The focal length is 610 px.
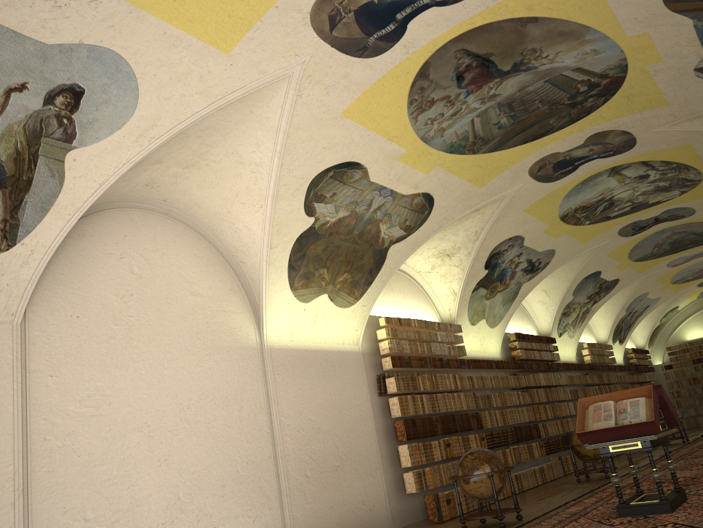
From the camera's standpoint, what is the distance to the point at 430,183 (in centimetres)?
1333

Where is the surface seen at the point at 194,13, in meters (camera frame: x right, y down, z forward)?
(-1.97, -3.30, 7.66)

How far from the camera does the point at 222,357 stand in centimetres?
1124

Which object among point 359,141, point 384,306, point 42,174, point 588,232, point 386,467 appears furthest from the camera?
point 588,232

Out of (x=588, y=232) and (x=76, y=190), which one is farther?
(x=588, y=232)

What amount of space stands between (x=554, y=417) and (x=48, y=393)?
17.4m

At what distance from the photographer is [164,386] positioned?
1007 cm

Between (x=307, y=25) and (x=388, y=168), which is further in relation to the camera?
(x=388, y=168)

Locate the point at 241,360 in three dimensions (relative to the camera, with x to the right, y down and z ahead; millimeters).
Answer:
(-2094, 1602, 11570)

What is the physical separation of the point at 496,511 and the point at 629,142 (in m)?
8.69

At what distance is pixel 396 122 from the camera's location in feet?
36.4

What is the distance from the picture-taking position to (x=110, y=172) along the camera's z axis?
877cm

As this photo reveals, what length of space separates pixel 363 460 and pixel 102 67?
9.37 meters

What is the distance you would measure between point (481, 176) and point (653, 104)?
3.72 m

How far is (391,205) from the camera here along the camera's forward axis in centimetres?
1326

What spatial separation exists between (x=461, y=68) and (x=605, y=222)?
11324 mm

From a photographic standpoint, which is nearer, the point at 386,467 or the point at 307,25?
the point at 307,25

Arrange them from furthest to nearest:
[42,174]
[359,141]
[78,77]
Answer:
[359,141] → [42,174] → [78,77]

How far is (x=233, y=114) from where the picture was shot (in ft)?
31.1

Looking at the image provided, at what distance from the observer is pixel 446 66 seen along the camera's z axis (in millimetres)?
10026

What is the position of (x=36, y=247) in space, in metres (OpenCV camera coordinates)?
(-4.39, -0.40, 8.49)

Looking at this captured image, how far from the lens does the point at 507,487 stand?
52.6 feet

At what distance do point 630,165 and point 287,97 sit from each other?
9.96m
